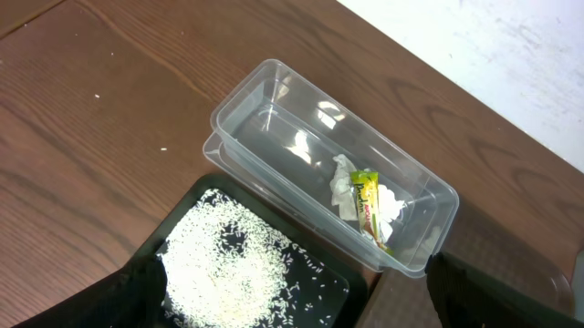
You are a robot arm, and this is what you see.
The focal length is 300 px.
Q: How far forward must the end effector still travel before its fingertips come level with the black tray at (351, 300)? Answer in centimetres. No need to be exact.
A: 22 cm
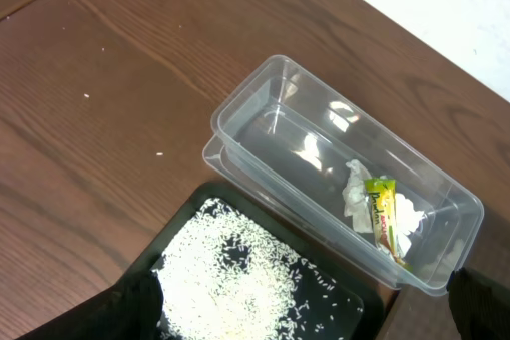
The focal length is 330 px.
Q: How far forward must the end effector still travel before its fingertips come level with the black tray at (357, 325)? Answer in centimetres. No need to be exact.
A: 21 cm
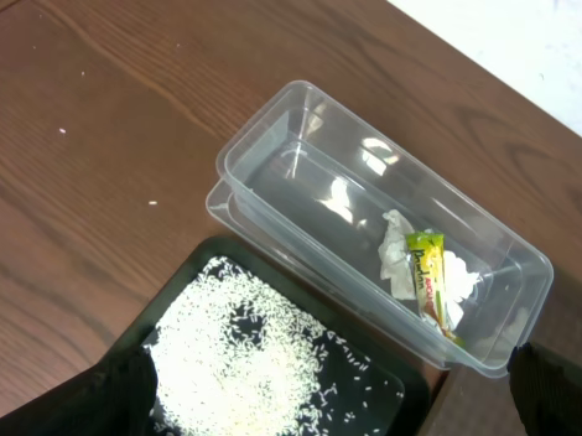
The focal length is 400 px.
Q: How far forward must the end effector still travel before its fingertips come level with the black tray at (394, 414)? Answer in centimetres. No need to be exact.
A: 21 cm
